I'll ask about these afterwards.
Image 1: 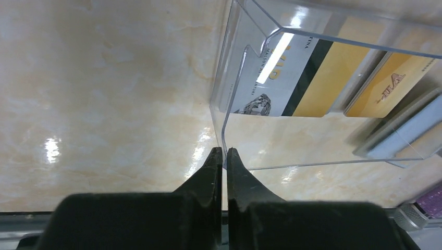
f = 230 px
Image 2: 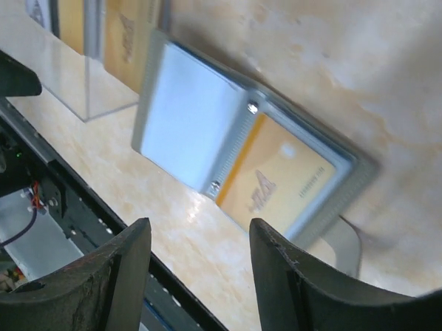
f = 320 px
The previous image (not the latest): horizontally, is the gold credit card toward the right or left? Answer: right
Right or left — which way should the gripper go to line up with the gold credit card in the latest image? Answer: left
